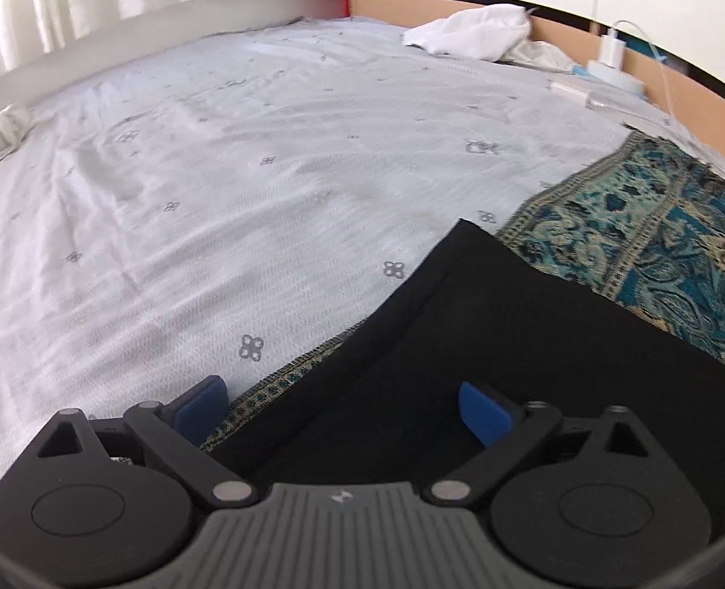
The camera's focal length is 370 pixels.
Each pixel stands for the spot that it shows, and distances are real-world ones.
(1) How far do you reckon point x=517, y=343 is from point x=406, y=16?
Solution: They're about 108.9 centimetres apart.
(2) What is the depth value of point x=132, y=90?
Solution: The depth is 49.7 centimetres.
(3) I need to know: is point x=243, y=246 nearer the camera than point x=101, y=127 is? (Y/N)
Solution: Y
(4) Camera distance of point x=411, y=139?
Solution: I'd estimate 27.7 centimetres.
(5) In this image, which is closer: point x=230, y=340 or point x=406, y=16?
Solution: The closer one is point x=230, y=340.
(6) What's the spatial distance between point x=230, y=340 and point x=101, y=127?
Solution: I get 44.2 centimetres.
